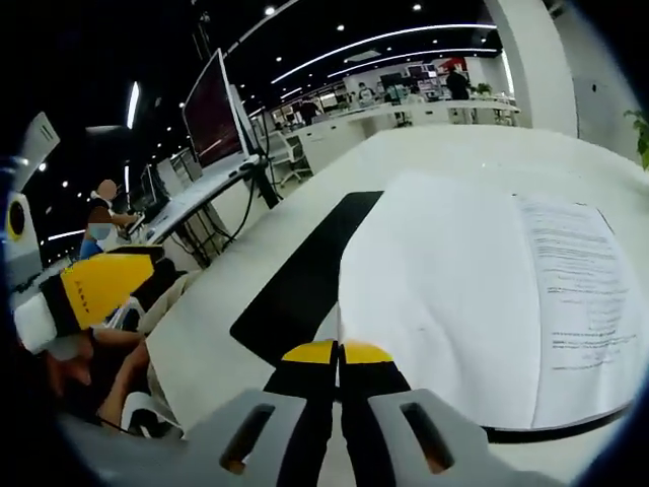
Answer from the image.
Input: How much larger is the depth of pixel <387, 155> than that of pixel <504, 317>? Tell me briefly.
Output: Estimated 42.1 cm.
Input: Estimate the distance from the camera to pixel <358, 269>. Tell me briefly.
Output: 22.5 cm or so.
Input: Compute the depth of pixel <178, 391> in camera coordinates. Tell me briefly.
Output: Maybe 15.7 cm.
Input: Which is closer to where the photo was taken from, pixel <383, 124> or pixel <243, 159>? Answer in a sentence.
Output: I'd say pixel <243, 159>.
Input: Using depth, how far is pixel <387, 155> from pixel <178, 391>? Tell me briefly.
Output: About 65.8 cm, straight-line.
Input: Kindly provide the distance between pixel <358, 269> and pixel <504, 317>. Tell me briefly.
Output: About 15.2 cm.
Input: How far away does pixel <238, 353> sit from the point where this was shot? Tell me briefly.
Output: 18.7 cm from the camera.
